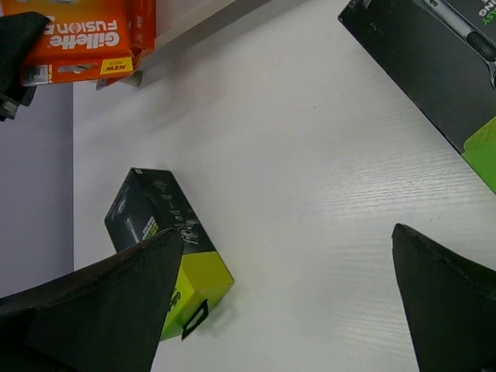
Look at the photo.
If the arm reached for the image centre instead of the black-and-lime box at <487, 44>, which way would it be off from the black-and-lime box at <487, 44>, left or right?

Left

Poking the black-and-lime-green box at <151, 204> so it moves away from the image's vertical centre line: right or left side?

Right

